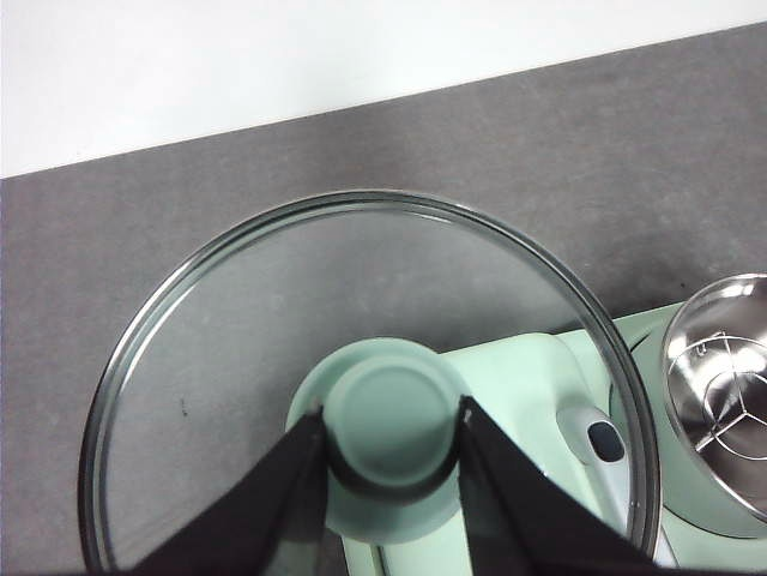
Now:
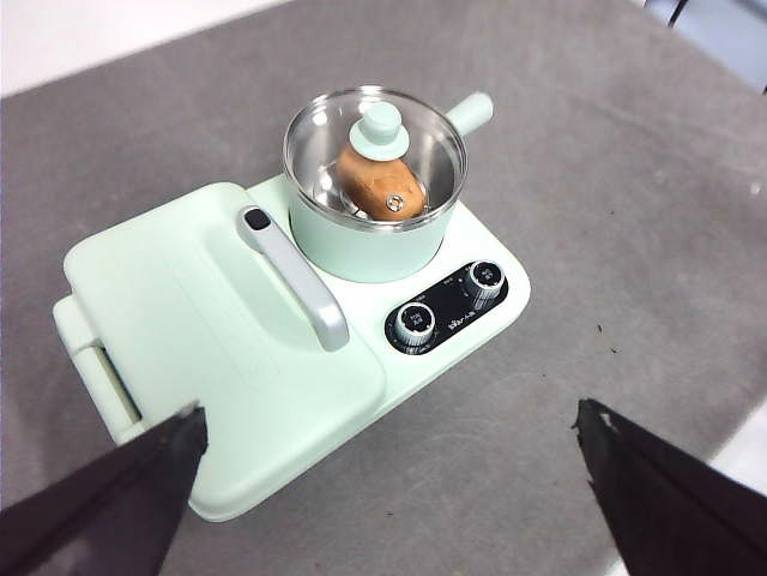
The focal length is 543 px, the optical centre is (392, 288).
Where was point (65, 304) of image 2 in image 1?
hidden
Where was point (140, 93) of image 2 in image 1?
[453, 140]
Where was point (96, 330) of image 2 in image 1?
hidden
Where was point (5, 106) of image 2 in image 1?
[313, 125]
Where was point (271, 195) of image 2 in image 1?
[597, 350]
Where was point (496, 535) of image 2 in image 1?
out of view
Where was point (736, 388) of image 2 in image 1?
out of view
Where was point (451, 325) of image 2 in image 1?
out of view
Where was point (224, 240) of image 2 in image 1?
[539, 422]
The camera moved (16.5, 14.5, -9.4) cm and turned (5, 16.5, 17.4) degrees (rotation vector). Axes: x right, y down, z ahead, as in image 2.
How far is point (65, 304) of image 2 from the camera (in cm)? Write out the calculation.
Same point in image 1: hidden, so can't triangulate
Estimated depth ≈ 43.4 cm
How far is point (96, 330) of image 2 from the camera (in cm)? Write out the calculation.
Same point in image 1: hidden, so can't triangulate
Estimated depth ≈ 42.2 cm
